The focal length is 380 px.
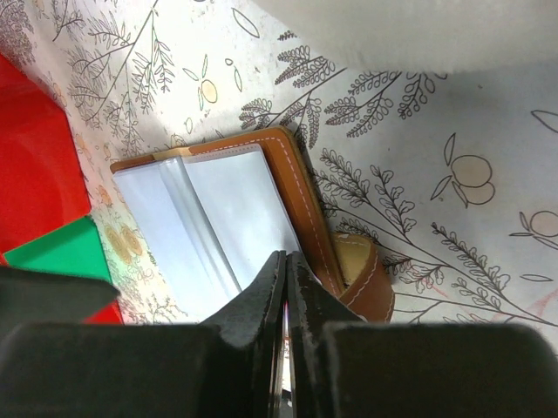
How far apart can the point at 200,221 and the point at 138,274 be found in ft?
0.59

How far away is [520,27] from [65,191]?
323mm

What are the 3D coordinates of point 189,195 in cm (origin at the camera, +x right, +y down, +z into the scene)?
(-4.2, -0.6, 18.0)

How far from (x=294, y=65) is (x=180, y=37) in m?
0.06

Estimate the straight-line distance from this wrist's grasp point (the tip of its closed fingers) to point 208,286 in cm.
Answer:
7.9

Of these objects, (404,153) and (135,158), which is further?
(135,158)

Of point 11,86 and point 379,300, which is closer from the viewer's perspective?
point 379,300

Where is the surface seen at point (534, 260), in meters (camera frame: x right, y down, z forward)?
(0.063, 0.013, 0.090)

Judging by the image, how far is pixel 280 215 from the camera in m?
0.14

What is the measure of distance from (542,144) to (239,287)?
14.7 cm

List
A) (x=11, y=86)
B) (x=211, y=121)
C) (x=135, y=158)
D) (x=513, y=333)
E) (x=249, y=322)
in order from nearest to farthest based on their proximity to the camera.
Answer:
(x=513, y=333) < (x=249, y=322) < (x=211, y=121) < (x=135, y=158) < (x=11, y=86)

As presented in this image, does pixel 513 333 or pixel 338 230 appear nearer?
pixel 513 333

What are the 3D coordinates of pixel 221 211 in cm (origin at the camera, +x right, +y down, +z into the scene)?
(-2.5, 0.1, 16.7)

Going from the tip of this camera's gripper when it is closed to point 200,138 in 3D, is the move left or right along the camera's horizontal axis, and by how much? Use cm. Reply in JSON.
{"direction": "left", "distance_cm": 3.7}

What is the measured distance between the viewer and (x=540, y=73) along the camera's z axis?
0.07m

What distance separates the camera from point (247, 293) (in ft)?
0.32

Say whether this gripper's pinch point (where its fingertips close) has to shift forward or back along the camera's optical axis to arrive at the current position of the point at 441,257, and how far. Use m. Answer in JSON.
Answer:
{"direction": "back", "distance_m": 0.041}

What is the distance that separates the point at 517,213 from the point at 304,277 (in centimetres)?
5.8

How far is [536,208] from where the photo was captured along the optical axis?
3.31 inches

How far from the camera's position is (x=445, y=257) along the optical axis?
10.7cm

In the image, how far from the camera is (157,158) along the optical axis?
19.7 centimetres

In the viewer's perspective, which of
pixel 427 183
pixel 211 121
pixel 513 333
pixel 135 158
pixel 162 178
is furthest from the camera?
pixel 135 158

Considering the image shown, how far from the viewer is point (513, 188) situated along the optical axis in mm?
86

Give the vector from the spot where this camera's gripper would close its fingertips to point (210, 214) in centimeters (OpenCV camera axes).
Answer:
(-3.5, -1.7, 2.6)

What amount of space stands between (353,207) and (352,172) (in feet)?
0.04

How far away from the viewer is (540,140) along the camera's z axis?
78mm

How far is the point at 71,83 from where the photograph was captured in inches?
9.28
